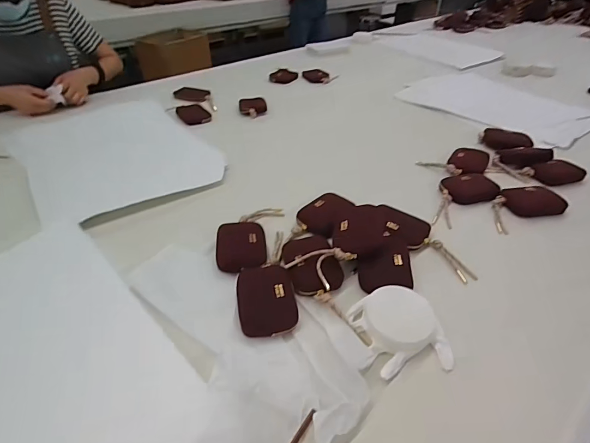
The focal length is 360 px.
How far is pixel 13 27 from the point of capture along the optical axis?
1.01m

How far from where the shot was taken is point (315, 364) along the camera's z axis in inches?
17.87

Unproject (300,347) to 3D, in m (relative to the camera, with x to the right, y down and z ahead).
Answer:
(0.007, 0.168, 0.475)

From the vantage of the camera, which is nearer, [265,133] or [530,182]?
[530,182]

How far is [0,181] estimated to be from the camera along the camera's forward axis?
77.8 centimetres

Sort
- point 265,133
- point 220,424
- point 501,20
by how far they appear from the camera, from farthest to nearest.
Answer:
1. point 501,20
2. point 265,133
3. point 220,424

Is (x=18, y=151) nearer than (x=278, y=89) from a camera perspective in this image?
Yes

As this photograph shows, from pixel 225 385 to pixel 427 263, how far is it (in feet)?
1.25

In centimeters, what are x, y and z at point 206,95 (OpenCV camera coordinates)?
(-29.8, -42.3, 120.3)

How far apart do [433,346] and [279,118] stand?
81.5cm

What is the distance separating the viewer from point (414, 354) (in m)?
0.48

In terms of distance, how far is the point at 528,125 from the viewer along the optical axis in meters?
1.24

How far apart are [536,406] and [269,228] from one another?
0.47 m

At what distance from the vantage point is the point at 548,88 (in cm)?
142.0

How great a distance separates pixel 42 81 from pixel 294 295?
1070mm

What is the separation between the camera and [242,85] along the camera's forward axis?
1268 mm

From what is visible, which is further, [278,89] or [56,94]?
[278,89]

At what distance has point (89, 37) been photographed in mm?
1197

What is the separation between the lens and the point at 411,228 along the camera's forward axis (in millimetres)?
652

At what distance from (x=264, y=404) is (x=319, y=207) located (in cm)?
37.0

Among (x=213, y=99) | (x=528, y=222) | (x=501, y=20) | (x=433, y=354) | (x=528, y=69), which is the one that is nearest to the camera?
(x=433, y=354)

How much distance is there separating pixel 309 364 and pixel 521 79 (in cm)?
160.1

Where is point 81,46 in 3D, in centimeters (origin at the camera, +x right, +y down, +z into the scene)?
(-70.0, -57.5, 117.2)
